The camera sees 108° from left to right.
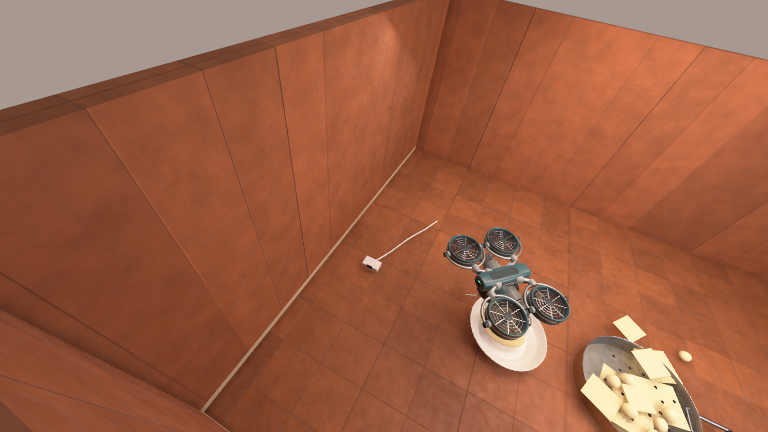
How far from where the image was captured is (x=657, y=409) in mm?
2007

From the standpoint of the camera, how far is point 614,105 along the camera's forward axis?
2.779 metres

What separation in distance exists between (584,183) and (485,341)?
93.15 inches

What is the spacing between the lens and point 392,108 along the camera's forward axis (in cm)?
261.9

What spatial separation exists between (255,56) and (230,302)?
124.9cm

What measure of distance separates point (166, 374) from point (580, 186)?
4.140 m

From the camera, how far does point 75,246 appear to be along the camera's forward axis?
79.7 cm

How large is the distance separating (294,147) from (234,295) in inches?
34.98

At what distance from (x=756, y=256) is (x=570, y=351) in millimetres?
2669

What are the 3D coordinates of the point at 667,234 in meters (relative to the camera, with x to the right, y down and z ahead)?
(3.327, 0.217, 3.303)

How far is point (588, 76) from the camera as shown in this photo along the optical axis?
8.956ft

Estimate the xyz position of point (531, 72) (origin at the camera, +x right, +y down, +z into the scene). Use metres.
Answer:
(1.527, -1.486, 2.914)

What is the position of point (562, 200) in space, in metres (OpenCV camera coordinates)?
(2.291, -0.199, 3.613)

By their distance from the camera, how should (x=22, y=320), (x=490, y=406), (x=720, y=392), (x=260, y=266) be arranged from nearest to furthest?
(x=22, y=320) → (x=260, y=266) → (x=490, y=406) → (x=720, y=392)

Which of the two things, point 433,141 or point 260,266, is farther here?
point 433,141

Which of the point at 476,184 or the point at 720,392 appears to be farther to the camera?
the point at 476,184

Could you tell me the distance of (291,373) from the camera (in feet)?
6.495

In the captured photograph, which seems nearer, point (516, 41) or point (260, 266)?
point (260, 266)

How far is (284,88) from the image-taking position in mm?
1280

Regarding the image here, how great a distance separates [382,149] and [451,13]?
5.222 ft

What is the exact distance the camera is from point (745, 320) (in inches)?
108.10

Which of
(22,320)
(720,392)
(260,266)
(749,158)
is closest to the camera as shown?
(22,320)

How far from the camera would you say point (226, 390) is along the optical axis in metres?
1.868
